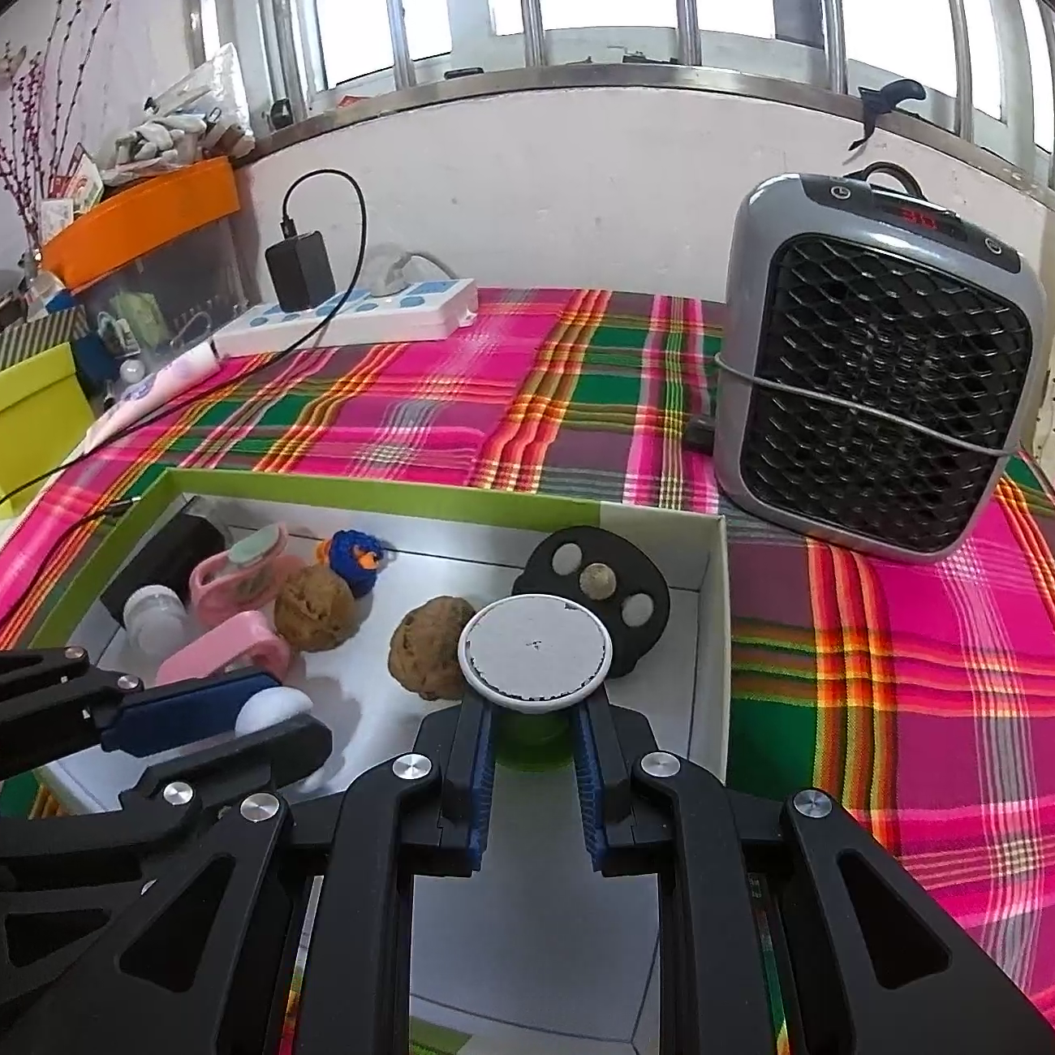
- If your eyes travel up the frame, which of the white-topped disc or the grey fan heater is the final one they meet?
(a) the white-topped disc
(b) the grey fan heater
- b
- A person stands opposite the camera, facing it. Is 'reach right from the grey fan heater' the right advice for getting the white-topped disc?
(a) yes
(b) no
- a
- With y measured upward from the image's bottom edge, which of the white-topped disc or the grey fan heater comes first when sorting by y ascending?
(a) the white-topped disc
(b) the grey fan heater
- a
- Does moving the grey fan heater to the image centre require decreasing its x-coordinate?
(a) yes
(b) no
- a
